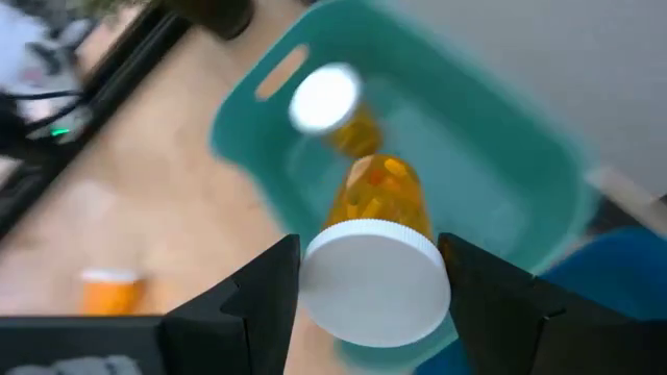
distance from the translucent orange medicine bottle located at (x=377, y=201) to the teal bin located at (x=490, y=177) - 0.134m
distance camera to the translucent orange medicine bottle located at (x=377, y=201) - 0.118m
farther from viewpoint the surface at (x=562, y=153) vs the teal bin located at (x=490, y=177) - the teal bin located at (x=490, y=177)
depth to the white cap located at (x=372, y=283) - 0.096m
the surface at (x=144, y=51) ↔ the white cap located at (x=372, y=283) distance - 0.450m
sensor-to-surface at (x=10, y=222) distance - 0.452m
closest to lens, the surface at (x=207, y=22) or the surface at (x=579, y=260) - the surface at (x=579, y=260)
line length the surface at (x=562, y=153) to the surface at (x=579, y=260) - 0.054m
